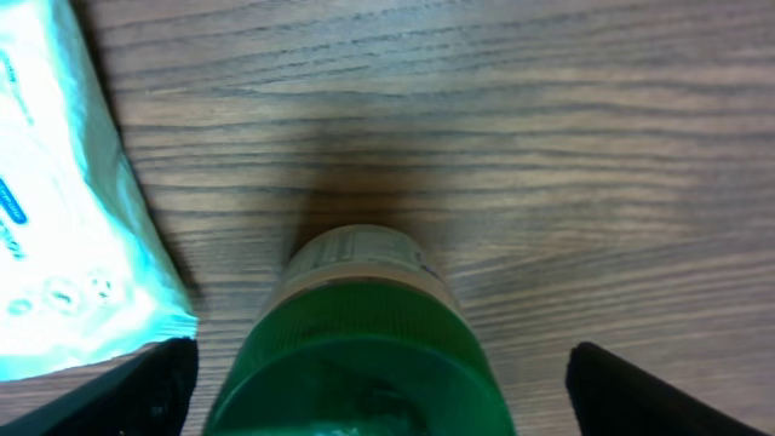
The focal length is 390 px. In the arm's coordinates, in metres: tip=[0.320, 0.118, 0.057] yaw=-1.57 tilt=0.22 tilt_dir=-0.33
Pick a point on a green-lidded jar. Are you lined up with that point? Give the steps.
Green-lidded jar: pixel (361, 362)
Spot straight below the gripper: (373, 268)
Offset right in the image ≈ -0.005 m
Offset up in the image ≈ 0.015 m (measured parallel to the ground, though from here the point appears below the landing spot)
Image right, in the arm's axes = (cos(yaw), sin(yaw)) = (cos(-1.57), sin(-1.57)) = (0.001, -1.000)
Image up, in the arm's axes = (-sin(yaw), cos(yaw)) = (1.000, 0.001)
Move = offset right × image right + offset up × image up = -0.005 × (0.001, -1.000) + 0.015 × (1.000, 0.001) = (0.015, 0.005) m
Target = tip + move = (0.320, 0.118) + (0.015, 0.005) = (0.335, 0.123) m
Distance to move = √(0.015² + 0.005²) = 0.016 m
Lined up (within 0.02 m)? 0.016 < 0.02, so yes
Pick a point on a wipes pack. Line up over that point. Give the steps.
Wipes pack: pixel (92, 296)
Spot straight below the gripper: (373, 268)
Offset right in the image ≈ -0.098 m
Offset up in the image ≈ -0.002 m
Image right, in the arm's axes = (cos(yaw), sin(yaw)) = (cos(-1.57), sin(-1.57)) = (0.001, -1.000)
Image up, in the arm's axes = (-sin(yaw), cos(yaw)) = (1.000, 0.001)
Move = offset right × image right + offset up × image up = -0.098 × (0.001, -1.000) + (-0.002) × (1.000, 0.001) = (-0.002, 0.098) m
Target = tip + move = (0.320, 0.118) + (-0.002, 0.098) = (0.318, 0.216) m
Distance to move = √((-0.002)² + 0.098²) = 0.098 m
Lined up before moving (within 0.02 m)? 0.098 ≥ 0.02, so no
